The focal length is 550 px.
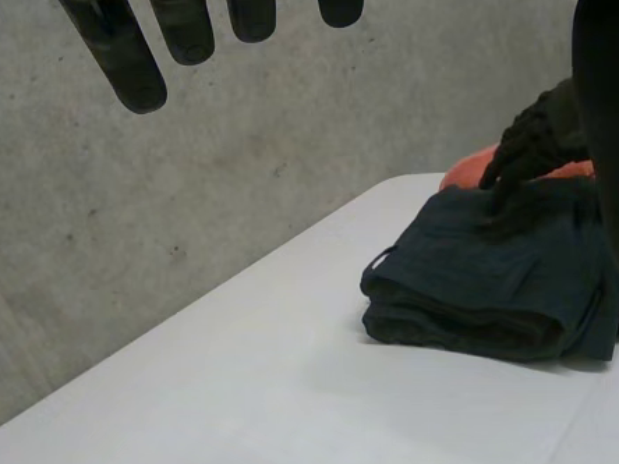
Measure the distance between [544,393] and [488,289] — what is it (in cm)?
9.1

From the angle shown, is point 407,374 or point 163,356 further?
point 163,356

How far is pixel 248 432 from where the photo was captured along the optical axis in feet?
1.465

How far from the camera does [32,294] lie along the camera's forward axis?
0.646 meters

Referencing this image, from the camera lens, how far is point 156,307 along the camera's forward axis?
74.1 cm

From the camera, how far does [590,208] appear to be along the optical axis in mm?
434

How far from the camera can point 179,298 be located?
0.761 meters

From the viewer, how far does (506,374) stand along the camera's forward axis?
0.396 metres

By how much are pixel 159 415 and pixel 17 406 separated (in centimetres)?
22.2

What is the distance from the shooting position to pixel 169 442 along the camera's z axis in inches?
18.65

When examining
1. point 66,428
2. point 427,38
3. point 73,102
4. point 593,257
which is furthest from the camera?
point 427,38

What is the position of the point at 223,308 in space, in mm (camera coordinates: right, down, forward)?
(-107, 97, 708)

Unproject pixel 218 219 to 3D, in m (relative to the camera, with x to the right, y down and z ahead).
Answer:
(-0.128, -0.018, 0.795)

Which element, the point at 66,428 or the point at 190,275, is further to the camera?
the point at 190,275

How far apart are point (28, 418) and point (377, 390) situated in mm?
411

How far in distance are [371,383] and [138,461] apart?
20.4 centimetres

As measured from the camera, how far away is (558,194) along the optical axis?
1.475ft

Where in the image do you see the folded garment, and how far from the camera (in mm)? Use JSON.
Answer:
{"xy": [490, 277], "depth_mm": 429}
